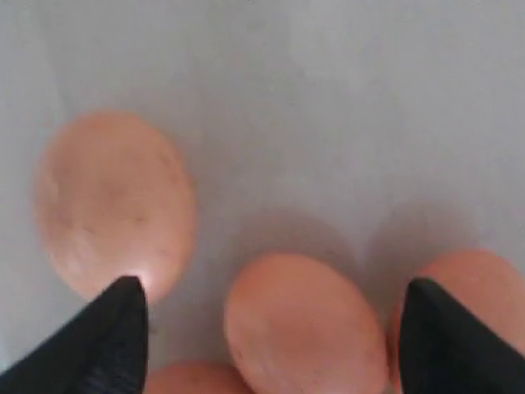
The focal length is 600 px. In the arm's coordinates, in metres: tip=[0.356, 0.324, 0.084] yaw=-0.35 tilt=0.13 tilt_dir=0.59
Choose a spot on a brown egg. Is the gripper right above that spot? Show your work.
Brown egg: at (303, 331)
Where the gripper would land: (258, 199)
Error right in the picture ~ 0.011 m
Error up in the picture ~ -0.025 m
Picture right, in the arm's axes = (cos(yaw), sin(yaw)) = (cos(-0.35), sin(-0.35)) = (0.939, -0.343)
Picture up, in the arm's axes = (-sin(yaw), cos(yaw)) = (0.343, 0.939)
Move = error right * picture right + error up * picture up = 0.011 * (0.939, -0.343) + (-0.025) * (0.343, 0.939) = (0.002, -0.027) m
Goal = tip + move = (0.356, 0.324) + (0.002, -0.027) = (0.358, 0.297) m
Length of the move = sqrt(0.002**2 + (-0.027)**2) = 0.027 m
Lined up (within 0.02 m)? 0.027 >= 0.02, so no
